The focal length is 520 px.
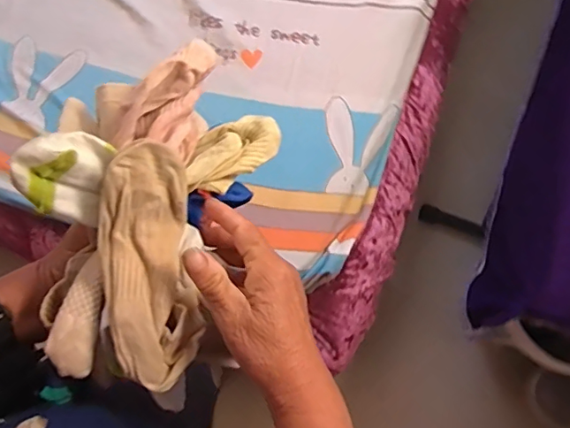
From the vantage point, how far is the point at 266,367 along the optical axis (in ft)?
1.00

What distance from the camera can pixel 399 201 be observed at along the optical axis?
0.94 metres

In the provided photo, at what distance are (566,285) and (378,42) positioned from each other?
487 mm

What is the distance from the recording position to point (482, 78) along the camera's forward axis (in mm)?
1456

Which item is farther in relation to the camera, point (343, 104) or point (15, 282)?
point (343, 104)

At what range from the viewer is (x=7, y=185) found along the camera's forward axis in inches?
33.95

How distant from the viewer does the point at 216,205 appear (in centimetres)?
35.6

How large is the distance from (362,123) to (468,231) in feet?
1.39

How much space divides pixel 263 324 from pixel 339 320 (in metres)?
0.59

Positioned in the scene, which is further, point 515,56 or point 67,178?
point 515,56

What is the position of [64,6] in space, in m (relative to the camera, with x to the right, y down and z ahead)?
(-0.396, -0.373, 0.933)

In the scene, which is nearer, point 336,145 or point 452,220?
point 336,145

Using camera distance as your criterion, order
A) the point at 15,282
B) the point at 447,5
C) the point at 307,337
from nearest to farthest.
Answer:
1. the point at 307,337
2. the point at 15,282
3. the point at 447,5

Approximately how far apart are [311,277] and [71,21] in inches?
24.57

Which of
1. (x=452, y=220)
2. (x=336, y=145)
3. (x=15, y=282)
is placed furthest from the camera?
(x=452, y=220)

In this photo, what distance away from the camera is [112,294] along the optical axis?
12.99 inches

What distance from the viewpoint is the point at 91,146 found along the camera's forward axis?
340mm

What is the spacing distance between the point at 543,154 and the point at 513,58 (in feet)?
2.22

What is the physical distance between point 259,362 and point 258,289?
43 millimetres

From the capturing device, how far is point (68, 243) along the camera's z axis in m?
0.40

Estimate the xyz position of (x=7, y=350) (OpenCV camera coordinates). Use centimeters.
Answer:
(-20.7, 10.2, 38.7)

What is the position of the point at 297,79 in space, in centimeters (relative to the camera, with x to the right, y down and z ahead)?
(2.1, -22.9, 89.0)

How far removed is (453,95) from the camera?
154.2 centimetres
